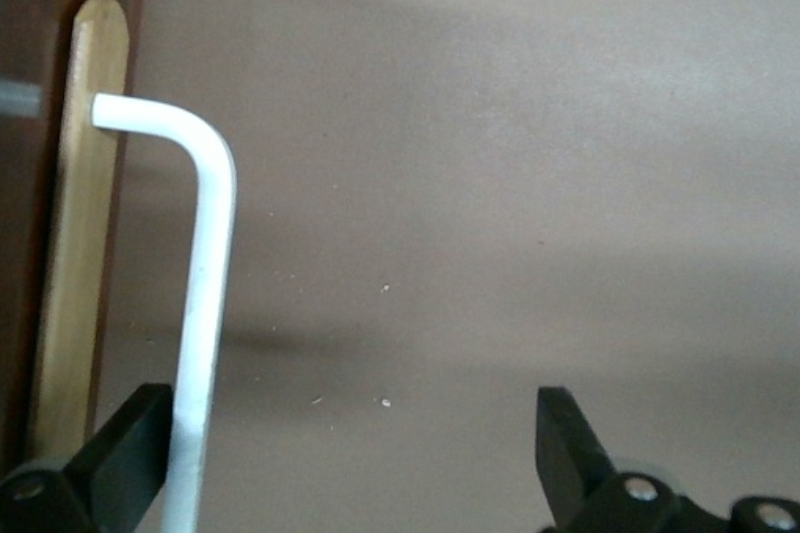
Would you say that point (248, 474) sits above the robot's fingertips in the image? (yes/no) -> no
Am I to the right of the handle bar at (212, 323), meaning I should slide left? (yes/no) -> yes
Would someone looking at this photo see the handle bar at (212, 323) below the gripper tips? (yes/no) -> no
